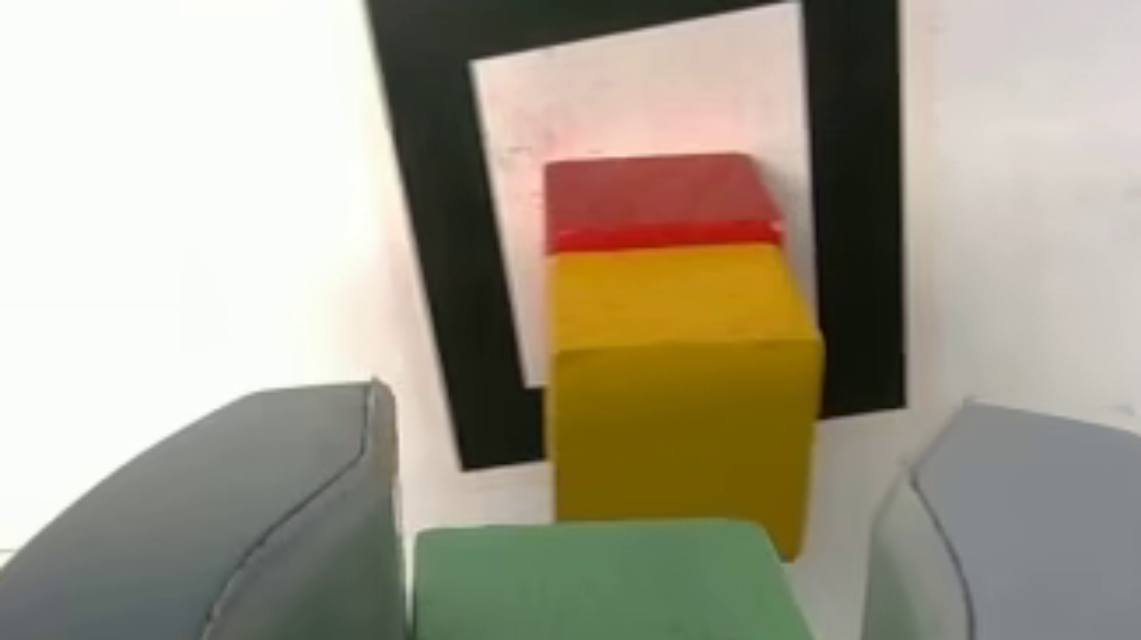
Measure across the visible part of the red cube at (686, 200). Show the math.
Real span ≈ 4.2 cm
Edges: (542, 207), (776, 196)
Span in pixels = sqrt((776 - 542)^2 + (207 - 196)^2) = 234 px
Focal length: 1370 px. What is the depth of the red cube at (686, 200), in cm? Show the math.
Depth = focal length * real span / span in pixels = 1370 * 4.2 / 234 = 24.6 cm
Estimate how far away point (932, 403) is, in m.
0.291
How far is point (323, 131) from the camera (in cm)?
27.0
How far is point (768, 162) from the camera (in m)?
0.267
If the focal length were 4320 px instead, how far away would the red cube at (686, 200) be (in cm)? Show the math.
Depth = focal length * real span / span in pixels = 4320 * 4.2 / 234 = 77.5 cm
